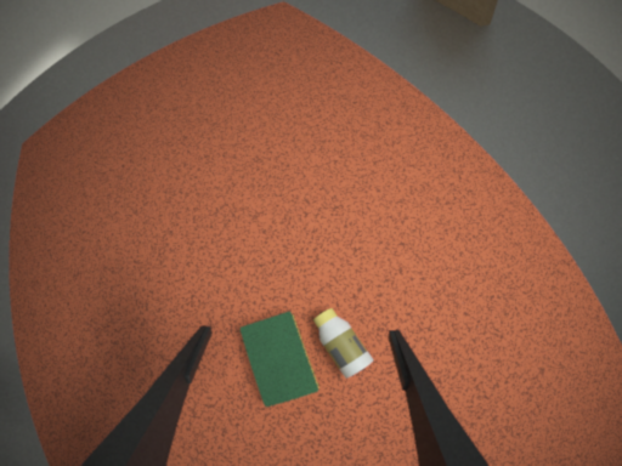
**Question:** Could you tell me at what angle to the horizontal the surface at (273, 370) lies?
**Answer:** 0°

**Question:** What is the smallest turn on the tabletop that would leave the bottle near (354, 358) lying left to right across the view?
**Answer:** 58°

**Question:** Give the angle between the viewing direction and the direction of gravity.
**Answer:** 25°

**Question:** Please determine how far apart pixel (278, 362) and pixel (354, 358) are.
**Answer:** 0.10 m

